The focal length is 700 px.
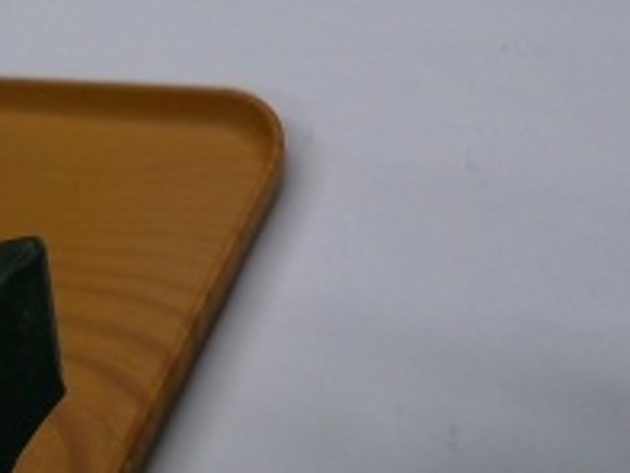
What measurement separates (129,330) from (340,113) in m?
0.102

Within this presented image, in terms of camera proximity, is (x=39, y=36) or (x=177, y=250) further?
(x=39, y=36)

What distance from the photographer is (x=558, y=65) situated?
23.2cm

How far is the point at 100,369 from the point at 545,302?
4.70 inches

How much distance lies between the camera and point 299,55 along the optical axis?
0.268 meters

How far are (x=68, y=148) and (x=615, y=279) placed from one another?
0.632 ft

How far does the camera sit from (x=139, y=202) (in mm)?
231

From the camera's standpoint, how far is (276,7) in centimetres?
29.3

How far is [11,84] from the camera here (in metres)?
0.278

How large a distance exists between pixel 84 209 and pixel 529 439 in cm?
15.9

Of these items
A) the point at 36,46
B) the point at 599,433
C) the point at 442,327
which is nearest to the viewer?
the point at 599,433

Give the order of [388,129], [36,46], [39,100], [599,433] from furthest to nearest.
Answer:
[36,46] > [39,100] > [388,129] > [599,433]

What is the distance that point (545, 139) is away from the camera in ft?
0.697

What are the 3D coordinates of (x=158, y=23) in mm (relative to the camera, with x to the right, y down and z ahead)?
(-69, -94, 307)

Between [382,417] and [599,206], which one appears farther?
[599,206]

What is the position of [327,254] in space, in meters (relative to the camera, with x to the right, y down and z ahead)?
(0.004, 0.005, 0.201)

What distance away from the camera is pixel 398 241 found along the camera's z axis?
19.6 cm

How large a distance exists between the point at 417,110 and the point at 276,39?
7.6 centimetres

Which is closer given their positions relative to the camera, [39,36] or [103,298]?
[103,298]

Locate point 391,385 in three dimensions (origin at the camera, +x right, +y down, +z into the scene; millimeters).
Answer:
(19, 37, 171)

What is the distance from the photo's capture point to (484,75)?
0.237 metres

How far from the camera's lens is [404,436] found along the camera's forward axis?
162mm

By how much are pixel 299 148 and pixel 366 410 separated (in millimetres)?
99
